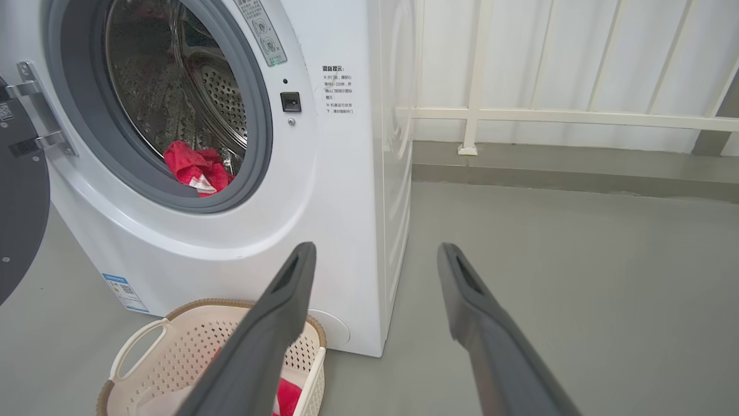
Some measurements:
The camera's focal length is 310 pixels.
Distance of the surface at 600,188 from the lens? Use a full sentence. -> The surface at 600,188 appears at a camera distance of 109.1 cm.
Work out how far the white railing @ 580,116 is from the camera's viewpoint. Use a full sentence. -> In this image, the depth of the white railing @ 580,116 is roughly 113.5 cm.
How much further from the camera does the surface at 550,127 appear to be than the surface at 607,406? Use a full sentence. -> The depth offset of the surface at 550,127 relative to the surface at 607,406 is 78.5 cm.
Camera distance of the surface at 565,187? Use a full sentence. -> The surface at 565,187 has a depth from the camera of 111.8 cm.
